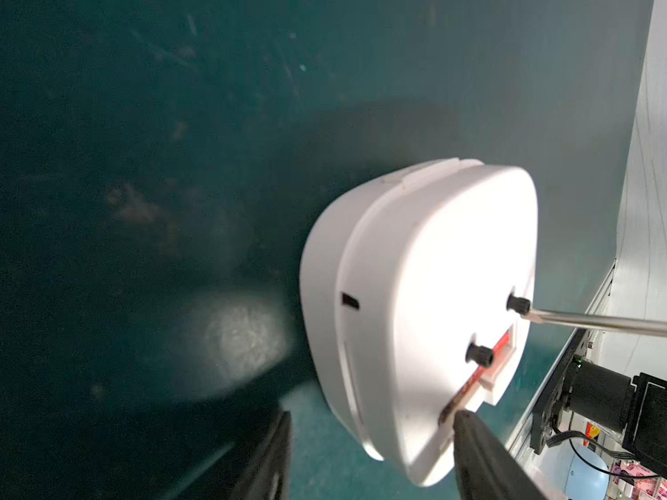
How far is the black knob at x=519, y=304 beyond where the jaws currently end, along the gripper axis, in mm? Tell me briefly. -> 27 mm.
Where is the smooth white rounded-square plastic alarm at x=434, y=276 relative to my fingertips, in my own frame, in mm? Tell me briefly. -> 14 mm to the right, 52 mm up and 0 mm forward.
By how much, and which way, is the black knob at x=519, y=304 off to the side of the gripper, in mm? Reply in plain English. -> 52 mm to the right to line up with the black knob at x=519, y=304.
